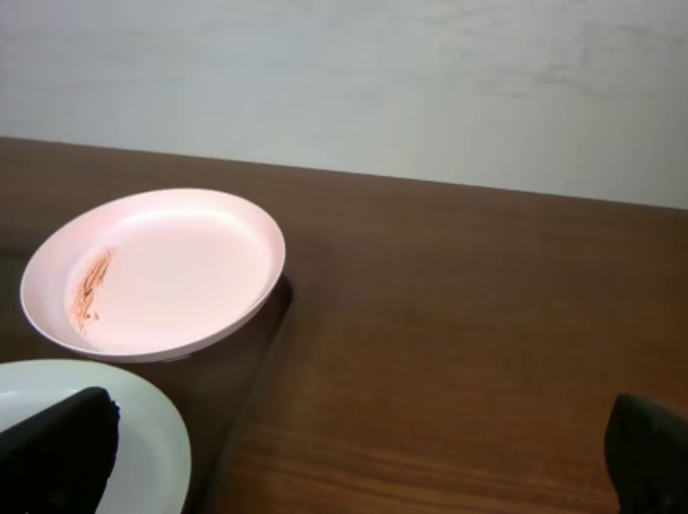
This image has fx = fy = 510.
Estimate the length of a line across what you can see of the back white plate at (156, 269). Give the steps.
True size ≈ 18.4 cm
Edges: (22, 275), (281, 275)
Apparent size = 281 - 22 = 259 px
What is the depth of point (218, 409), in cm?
30.5
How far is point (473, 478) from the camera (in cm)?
27.4
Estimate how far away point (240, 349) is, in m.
0.350
